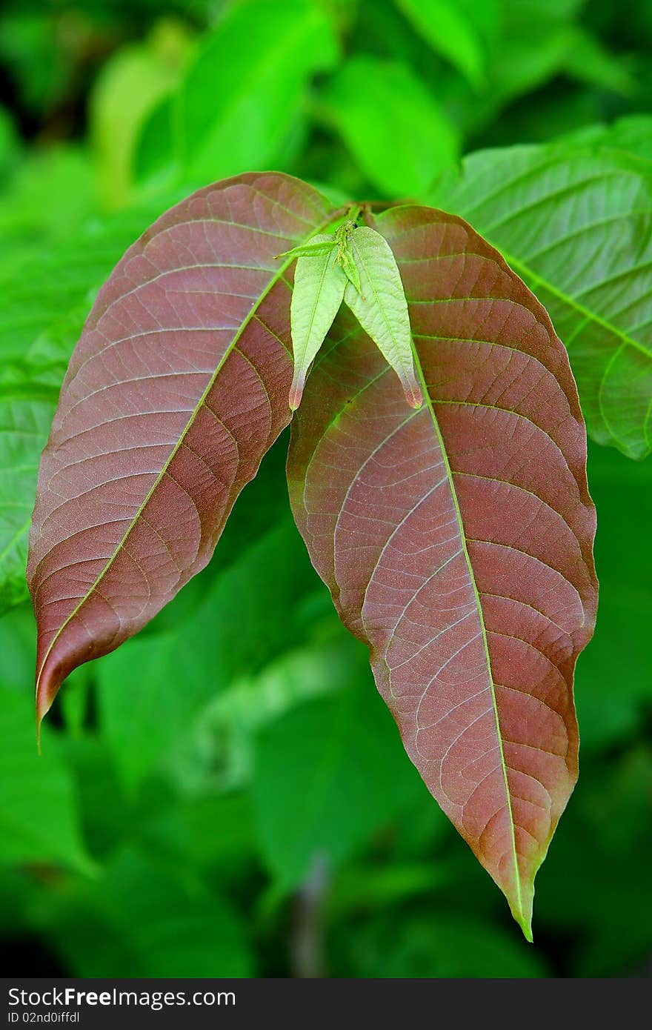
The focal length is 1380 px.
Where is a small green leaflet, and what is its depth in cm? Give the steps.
Location: (358, 296)
Opposite edges: (326, 234), (412, 407)
Apparent span = √((412 - 326)² + (407 - 234)²) = 193 px
Real span ≈ 3.0 cm
Depth = focal length × real span / apparent span = 1380 × 3.0 / 193 = 21.5 cm
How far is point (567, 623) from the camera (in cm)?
21.4
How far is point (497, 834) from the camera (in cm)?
20.7
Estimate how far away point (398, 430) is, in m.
0.225
